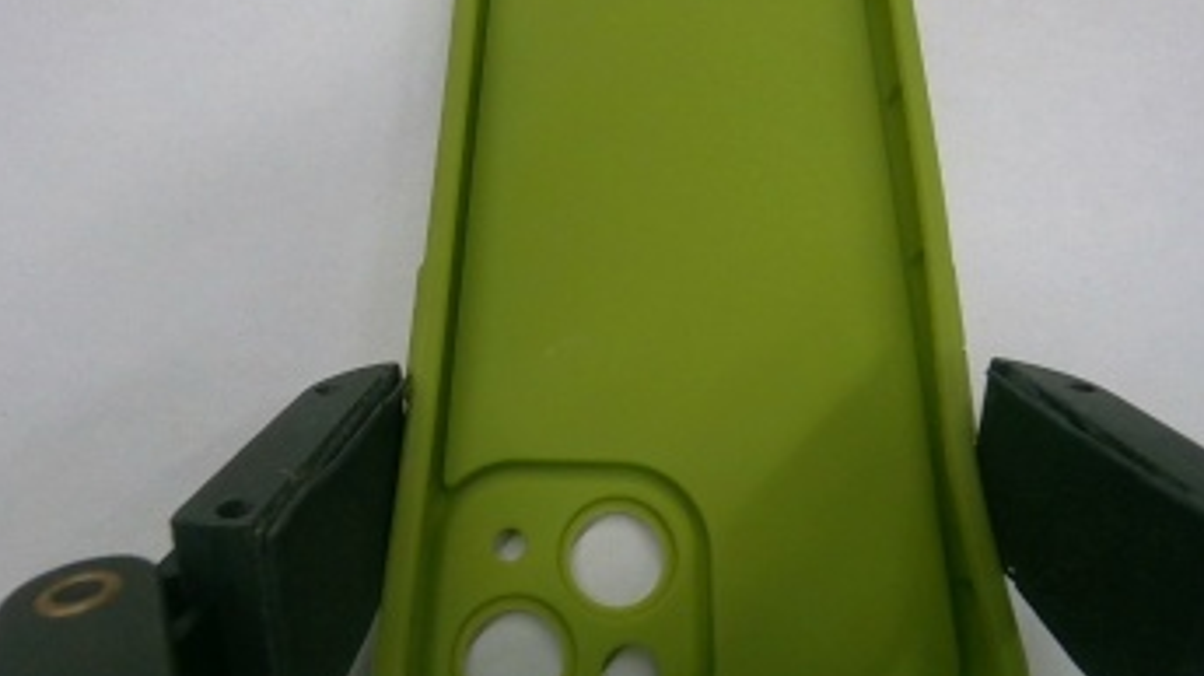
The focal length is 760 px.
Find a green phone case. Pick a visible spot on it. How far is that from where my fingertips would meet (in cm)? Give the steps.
Where the fingertips would meet: at (679, 407), depth ≈ 11.2 cm
Green phone case: at (691, 380), depth ≈ 9.9 cm
Ahead = object depth − fingertip depth = 9.9 − 11.2 = -1.3 cm
Right of the fingertips ≈ 0.0 cm
Down from the fingertips ≈ -0.4 cm
Total distance = √(ahead² + right² + down²) = √((-1.3)² + 0.0² + (-0.4)²) = 1.4 cm
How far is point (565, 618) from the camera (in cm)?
8.8
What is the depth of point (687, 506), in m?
0.09
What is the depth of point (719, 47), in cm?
12.2
